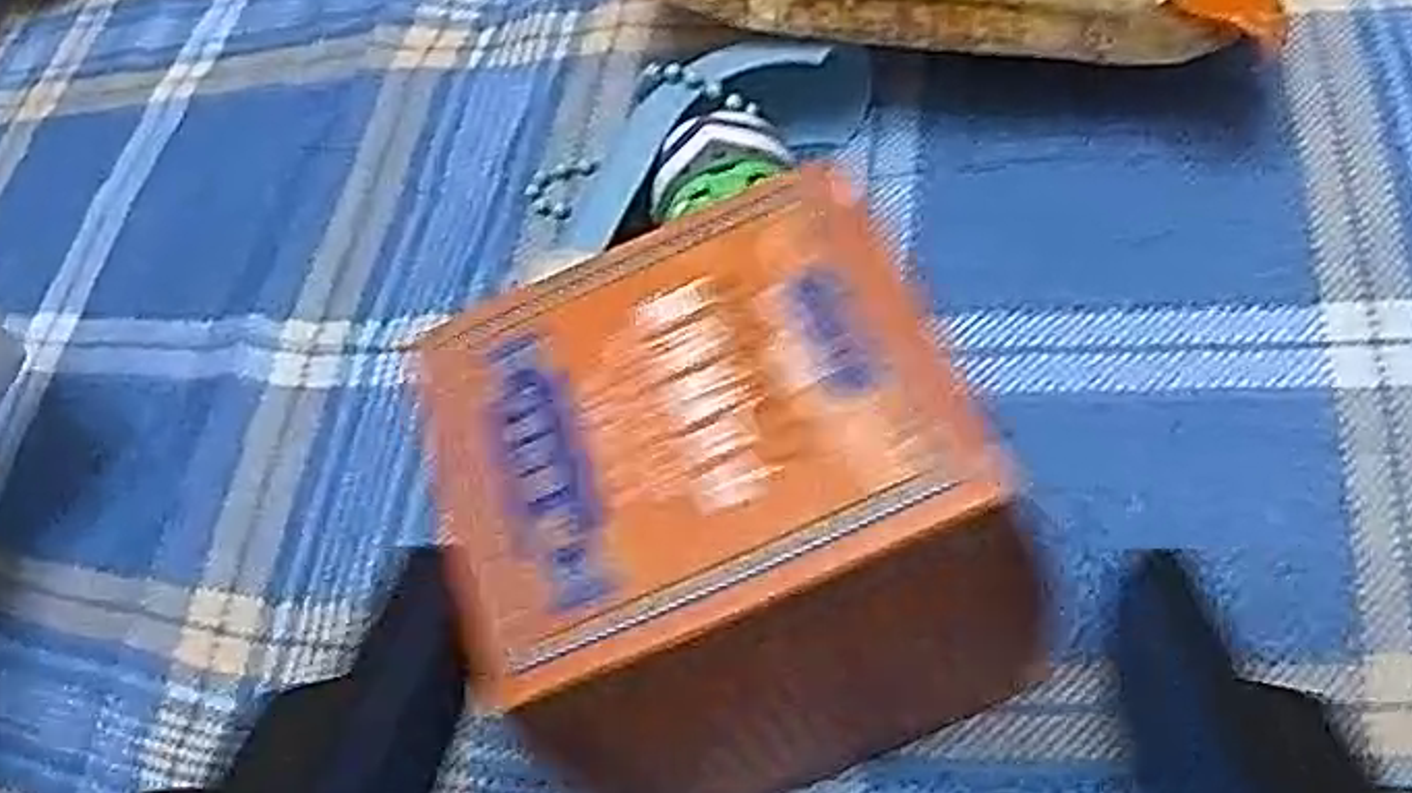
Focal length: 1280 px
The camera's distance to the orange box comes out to 10.2 cm.
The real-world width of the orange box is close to 4.7 cm.
